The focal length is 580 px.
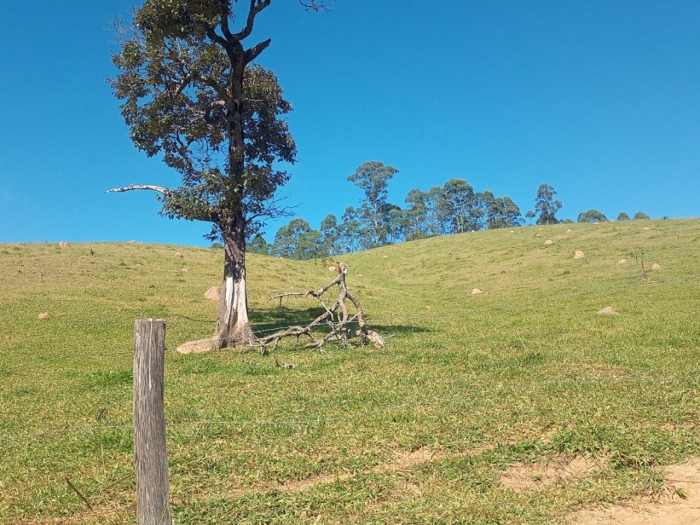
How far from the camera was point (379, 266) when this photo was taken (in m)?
55.1

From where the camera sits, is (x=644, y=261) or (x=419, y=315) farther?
(x=644, y=261)

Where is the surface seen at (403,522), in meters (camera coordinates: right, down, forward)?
(0.55, 2.68, 6.09)

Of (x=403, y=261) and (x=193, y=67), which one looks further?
(x=403, y=261)

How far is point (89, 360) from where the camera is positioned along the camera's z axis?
16.6 meters

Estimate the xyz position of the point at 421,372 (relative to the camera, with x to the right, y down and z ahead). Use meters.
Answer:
(1.52, 2.34, 12.46)

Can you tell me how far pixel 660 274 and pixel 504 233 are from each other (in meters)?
29.6

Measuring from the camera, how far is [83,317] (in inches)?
929

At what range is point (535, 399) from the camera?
9.64 m

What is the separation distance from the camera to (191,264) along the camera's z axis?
3860cm

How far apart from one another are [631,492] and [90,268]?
1300 inches

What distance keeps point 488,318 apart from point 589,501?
1673cm

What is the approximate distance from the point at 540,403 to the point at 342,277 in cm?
770

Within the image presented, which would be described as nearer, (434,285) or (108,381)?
(108,381)

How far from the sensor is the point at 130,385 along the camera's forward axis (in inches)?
515

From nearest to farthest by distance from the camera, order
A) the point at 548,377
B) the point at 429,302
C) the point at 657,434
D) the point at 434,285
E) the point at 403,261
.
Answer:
the point at 657,434 → the point at 548,377 → the point at 429,302 → the point at 434,285 → the point at 403,261

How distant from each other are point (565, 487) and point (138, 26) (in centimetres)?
1628

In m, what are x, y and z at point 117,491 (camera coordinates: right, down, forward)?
(-2.80, 2.75, 7.05)

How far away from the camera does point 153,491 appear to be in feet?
15.9

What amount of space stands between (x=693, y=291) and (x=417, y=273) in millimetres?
25801

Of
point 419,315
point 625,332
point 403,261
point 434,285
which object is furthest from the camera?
point 403,261

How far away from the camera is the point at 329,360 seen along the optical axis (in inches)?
566

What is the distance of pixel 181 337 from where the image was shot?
20.2m
